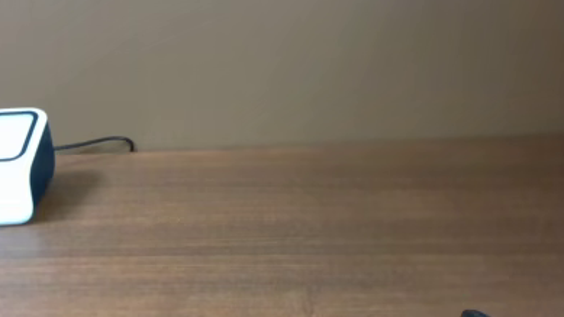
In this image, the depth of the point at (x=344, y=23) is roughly 58.0 centimeters.
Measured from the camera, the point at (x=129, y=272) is 39.2 centimeters away.
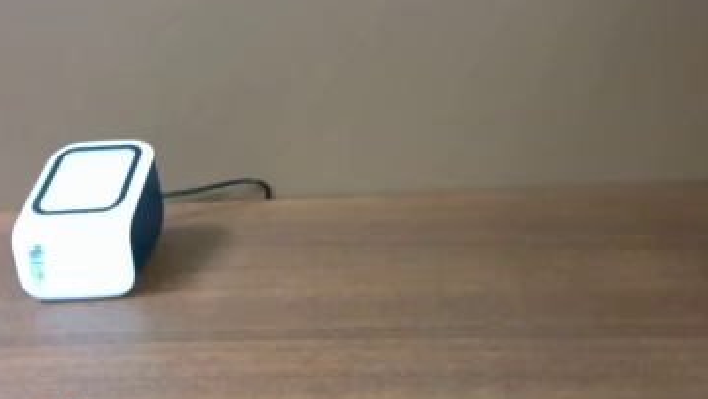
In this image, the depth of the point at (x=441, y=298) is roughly 45.7 centimeters.
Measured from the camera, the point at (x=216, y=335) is 44.0 centimeters away.
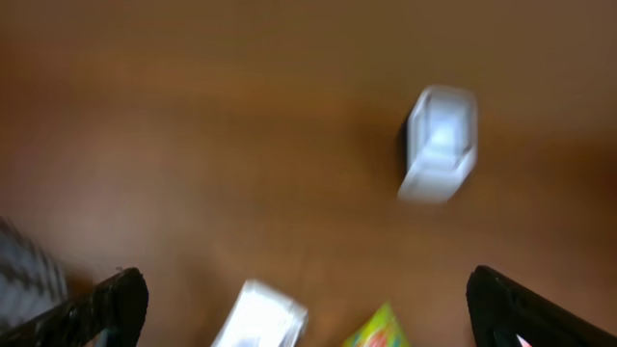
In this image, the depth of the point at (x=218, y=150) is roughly 45.6 centimeters.
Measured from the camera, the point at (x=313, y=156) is 47.6 centimeters away.
